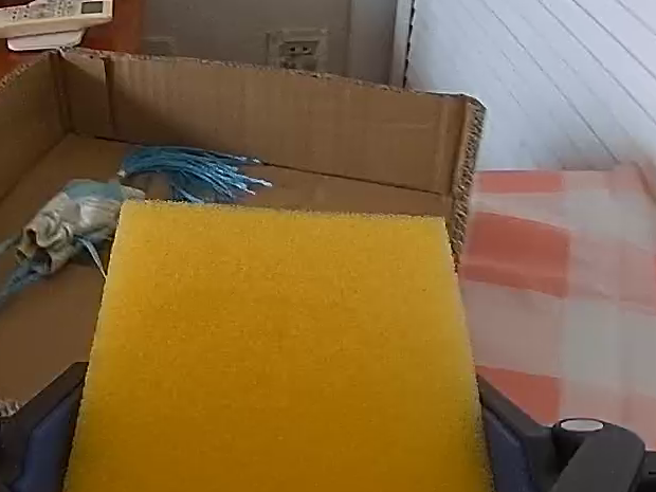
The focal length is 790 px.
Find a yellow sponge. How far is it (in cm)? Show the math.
Position in the image: (280, 386)
Edge pixels: (79, 415), (479, 408)
Span in the image = √((479 − 79)² + (415 − 408)²) = 400 px
True span ≈ 6.5 cm
Depth = focal length × true span / span in the image = 790 × 6.5 / 400 = 12.8 cm
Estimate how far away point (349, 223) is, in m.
0.155
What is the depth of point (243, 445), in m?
0.117
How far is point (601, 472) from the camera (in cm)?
8.6
